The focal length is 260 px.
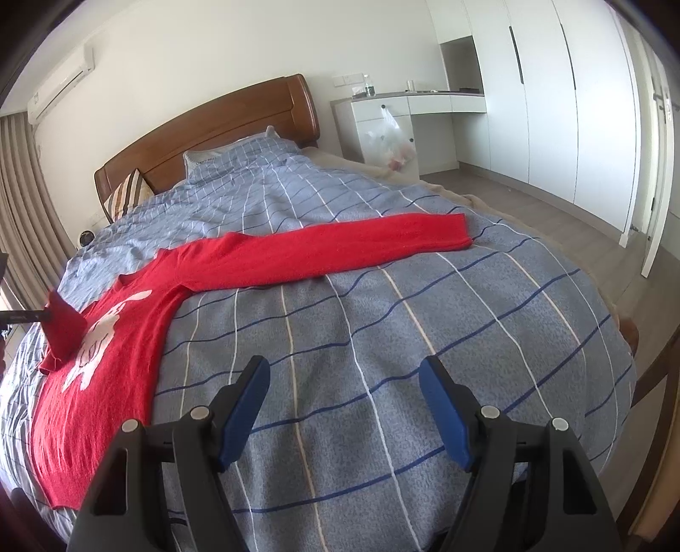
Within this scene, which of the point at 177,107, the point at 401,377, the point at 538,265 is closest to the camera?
the point at 401,377

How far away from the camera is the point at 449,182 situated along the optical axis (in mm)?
1918

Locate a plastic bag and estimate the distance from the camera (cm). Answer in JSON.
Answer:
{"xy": [391, 144], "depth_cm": 145.0}

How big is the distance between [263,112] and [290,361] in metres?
1.850

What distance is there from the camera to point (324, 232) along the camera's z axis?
30.2 cm

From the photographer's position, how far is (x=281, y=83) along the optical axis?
1.353 meters

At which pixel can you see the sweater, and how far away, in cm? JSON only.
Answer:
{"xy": [123, 348], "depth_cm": 21.6}

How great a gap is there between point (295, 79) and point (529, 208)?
6.036 feet

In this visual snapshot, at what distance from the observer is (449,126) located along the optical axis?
192.9cm

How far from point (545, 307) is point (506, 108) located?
2048mm

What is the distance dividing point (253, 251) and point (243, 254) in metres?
0.015

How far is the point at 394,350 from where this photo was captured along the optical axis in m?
0.162

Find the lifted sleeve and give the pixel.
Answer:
(64, 329)

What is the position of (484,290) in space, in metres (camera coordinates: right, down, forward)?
(0.101, -0.001, 0.167)

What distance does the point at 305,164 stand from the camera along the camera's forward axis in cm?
73.4

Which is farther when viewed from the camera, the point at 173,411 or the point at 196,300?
the point at 196,300

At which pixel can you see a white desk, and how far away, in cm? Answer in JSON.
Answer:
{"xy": [404, 106], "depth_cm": 135.9}

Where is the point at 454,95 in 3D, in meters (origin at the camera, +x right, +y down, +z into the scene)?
(0.807, -1.431, 1.376)

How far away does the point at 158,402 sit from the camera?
16.3cm

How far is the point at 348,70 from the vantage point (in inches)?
58.18

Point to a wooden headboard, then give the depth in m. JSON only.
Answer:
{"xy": [213, 127], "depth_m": 1.358}

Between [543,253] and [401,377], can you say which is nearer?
[401,377]
